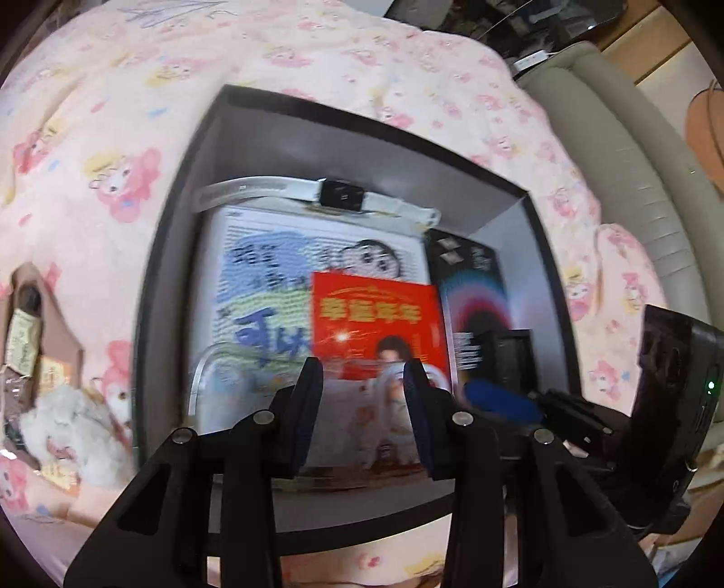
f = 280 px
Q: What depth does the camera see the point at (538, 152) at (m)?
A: 0.491
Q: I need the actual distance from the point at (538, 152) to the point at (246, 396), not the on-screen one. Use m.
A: 0.717
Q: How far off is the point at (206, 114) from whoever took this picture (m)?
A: 0.116
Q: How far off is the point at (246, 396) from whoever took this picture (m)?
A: 0.137
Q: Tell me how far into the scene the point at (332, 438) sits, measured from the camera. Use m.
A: 0.139
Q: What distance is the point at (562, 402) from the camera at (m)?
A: 0.144
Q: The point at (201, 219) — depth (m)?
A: 0.158
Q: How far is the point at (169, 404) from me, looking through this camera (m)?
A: 0.106
